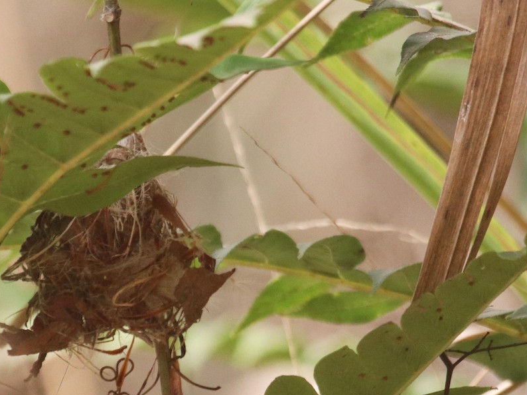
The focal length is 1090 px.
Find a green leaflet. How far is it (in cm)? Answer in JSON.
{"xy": [111, 183], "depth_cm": 37.4}
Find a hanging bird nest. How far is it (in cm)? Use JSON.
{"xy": [111, 276], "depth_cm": 41.6}
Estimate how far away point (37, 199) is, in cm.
37.3
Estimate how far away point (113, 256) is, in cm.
41.8
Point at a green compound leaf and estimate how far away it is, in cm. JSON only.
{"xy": [312, 285], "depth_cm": 51.3}
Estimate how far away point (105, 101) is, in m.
0.348
